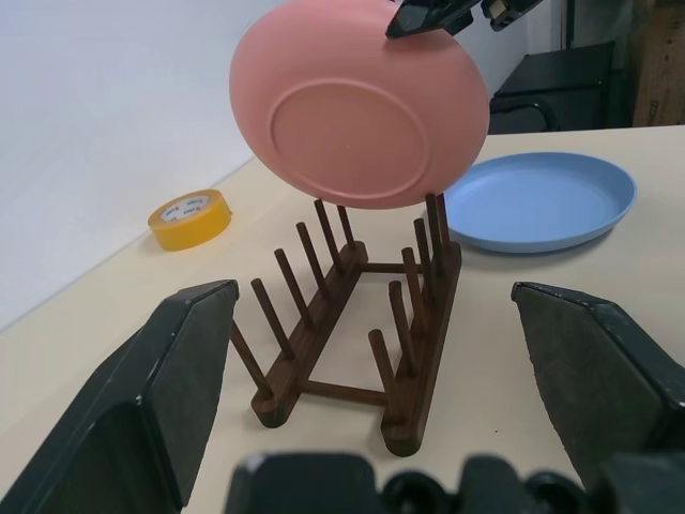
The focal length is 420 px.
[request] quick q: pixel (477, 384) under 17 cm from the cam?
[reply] no
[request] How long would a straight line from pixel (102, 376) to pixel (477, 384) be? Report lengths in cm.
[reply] 26.1
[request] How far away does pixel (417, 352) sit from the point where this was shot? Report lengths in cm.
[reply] 29.1
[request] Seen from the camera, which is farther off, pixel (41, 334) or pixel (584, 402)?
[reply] pixel (41, 334)
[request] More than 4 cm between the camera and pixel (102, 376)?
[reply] yes
